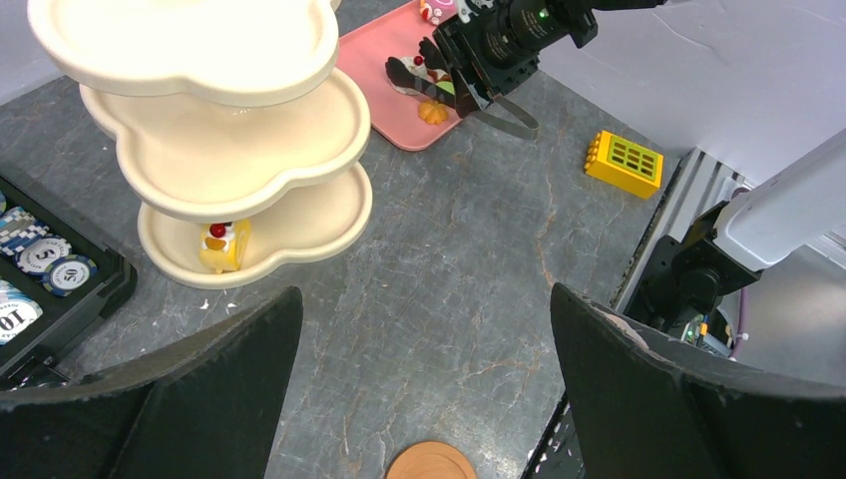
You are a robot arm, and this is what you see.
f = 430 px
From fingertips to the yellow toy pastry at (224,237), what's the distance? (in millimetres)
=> 326 mm.
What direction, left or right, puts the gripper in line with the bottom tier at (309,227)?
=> Left.
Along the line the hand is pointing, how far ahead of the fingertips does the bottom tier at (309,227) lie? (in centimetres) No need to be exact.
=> 24 cm.
